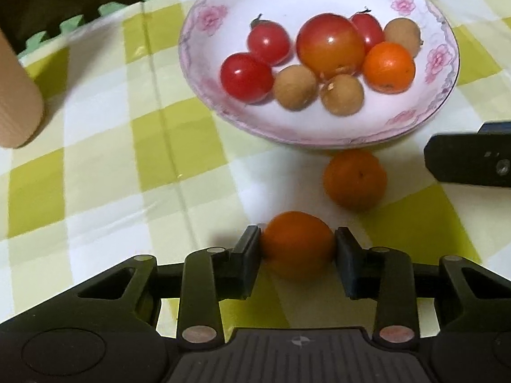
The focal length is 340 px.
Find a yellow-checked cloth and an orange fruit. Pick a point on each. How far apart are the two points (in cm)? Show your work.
Yellow-checked cloth: at (130, 168), depth ≈ 18.5 cm
Orange fruit: at (354, 177), depth ≈ 16.4 cm
Gap in the image plane ≈ 13.0 cm
Depth gap = 18.5 - 16.4 = 2.1 cm
Straight-line distance = √(gap in the image plane² + depth gap²) = √(13.0² + 2.1²) = 13.2 cm
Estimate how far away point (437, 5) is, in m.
0.262
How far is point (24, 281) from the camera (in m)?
0.143
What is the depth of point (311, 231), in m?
0.137
